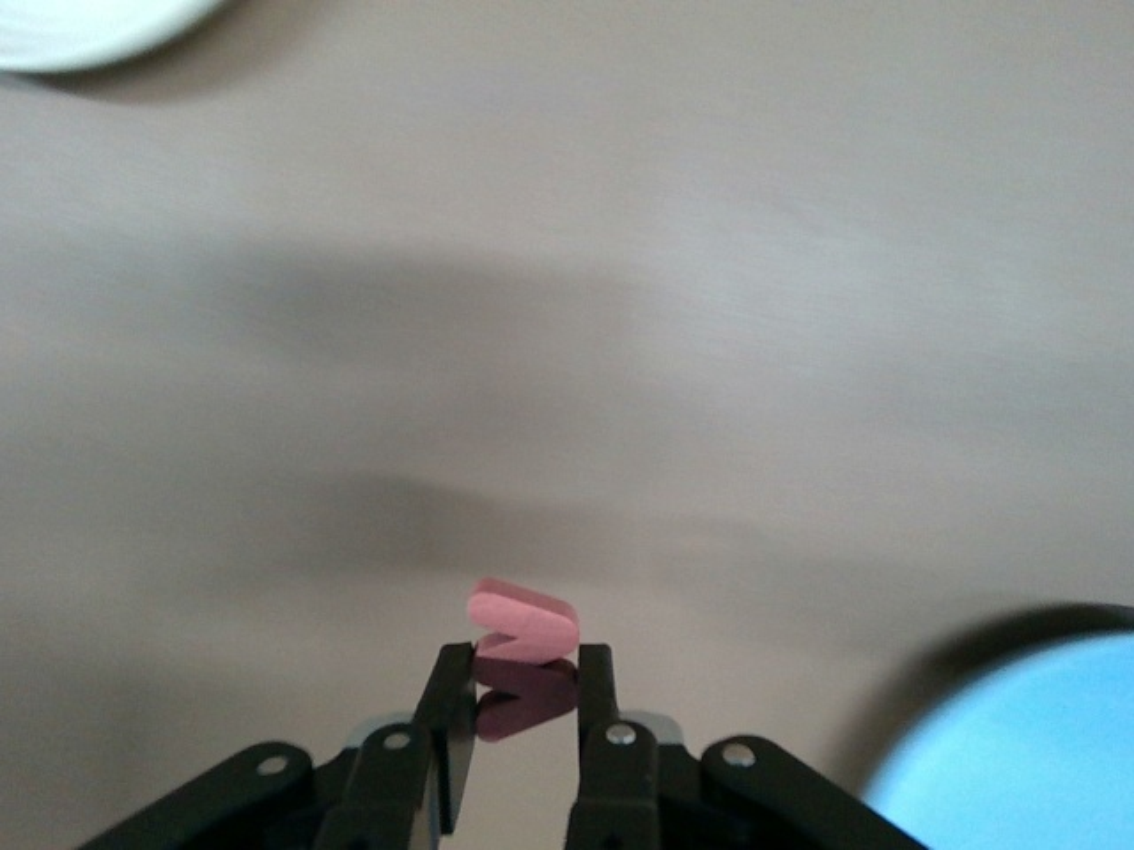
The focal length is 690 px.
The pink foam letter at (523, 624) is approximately 15mm in width.
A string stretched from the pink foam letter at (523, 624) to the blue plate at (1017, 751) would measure 232mm.
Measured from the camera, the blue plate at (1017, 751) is 260mm away.
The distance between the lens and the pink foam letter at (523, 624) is 141mm.
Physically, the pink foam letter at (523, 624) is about 23mm in length.
